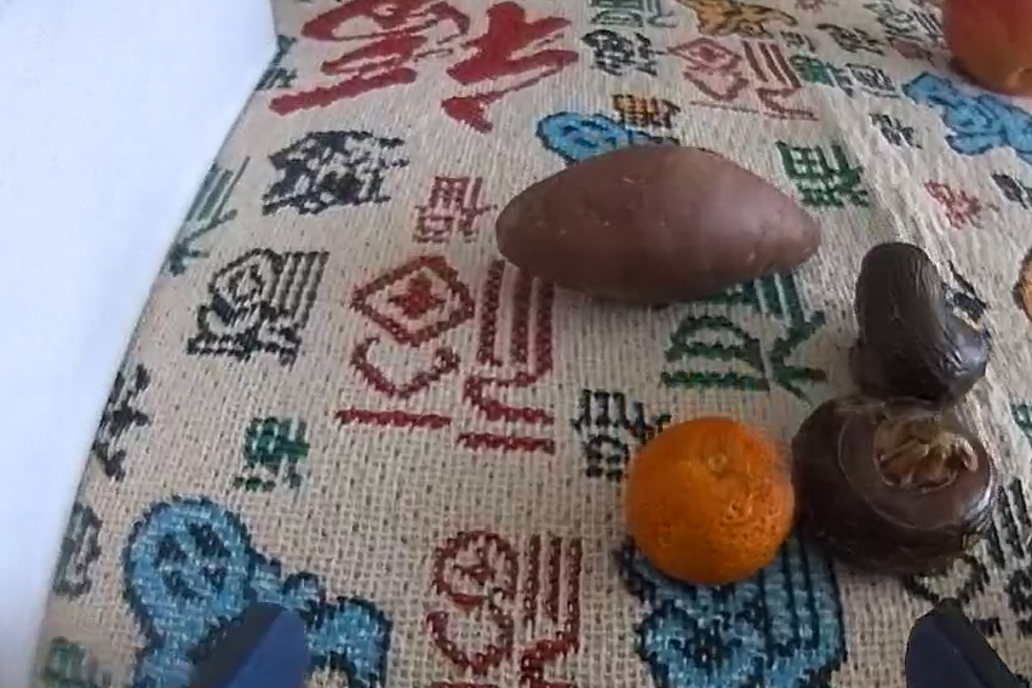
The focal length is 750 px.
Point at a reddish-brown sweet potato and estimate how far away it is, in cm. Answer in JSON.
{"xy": [645, 224], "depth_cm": 16.5}
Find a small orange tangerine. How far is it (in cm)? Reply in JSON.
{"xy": [711, 498], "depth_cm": 13.0}
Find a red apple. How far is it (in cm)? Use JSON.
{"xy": [1008, 17], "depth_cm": 26.7}
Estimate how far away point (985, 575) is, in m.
0.15
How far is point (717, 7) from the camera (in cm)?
32.1
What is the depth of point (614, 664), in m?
0.13
